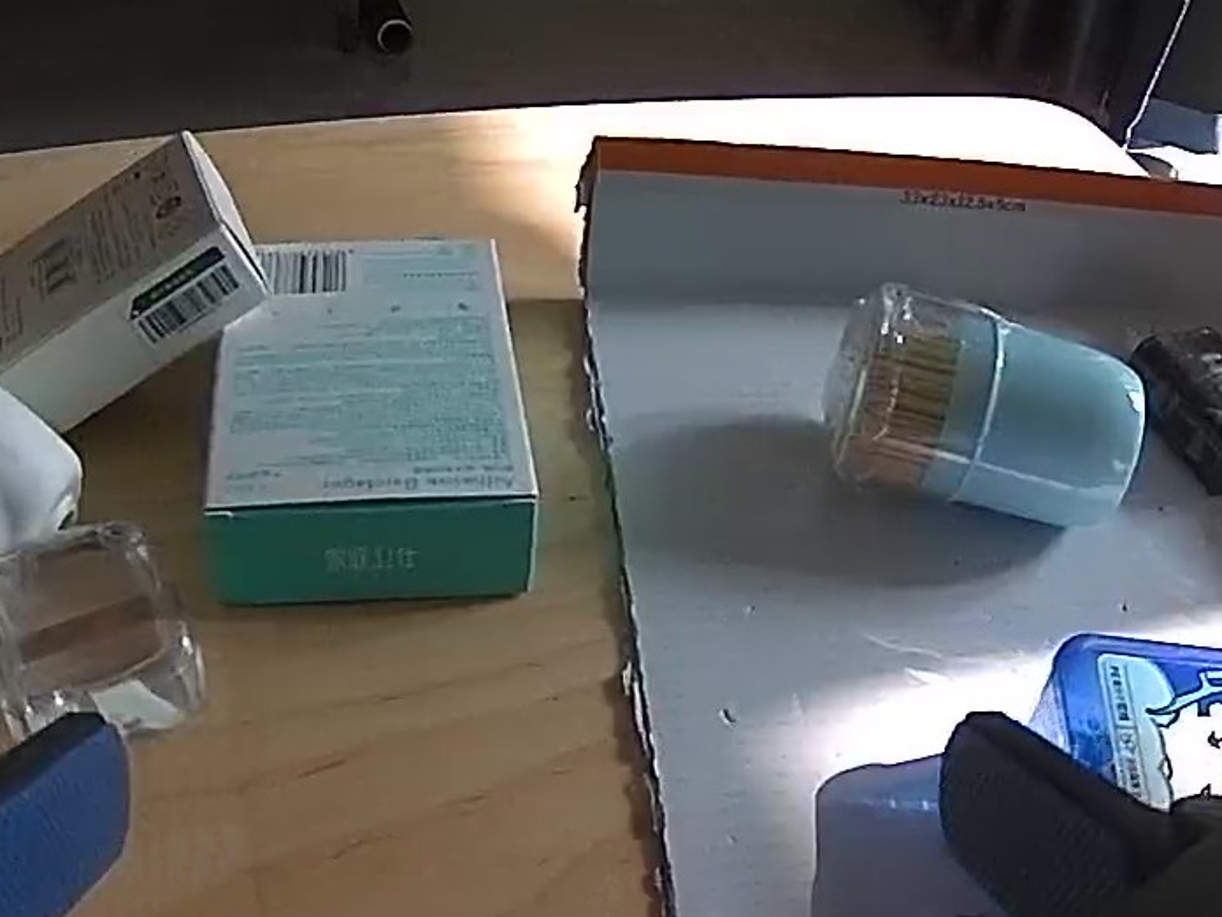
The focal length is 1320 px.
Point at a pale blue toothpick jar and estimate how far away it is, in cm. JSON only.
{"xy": [982, 413], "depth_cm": 27.6}
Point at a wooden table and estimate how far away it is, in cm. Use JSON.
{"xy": [367, 807], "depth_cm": 23.7}
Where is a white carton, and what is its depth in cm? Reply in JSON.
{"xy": [115, 273], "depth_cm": 28.3}
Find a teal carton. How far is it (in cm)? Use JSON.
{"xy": [367, 422], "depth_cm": 27.3}
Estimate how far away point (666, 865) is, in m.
0.23
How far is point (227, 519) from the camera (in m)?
0.26
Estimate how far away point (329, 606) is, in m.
0.27
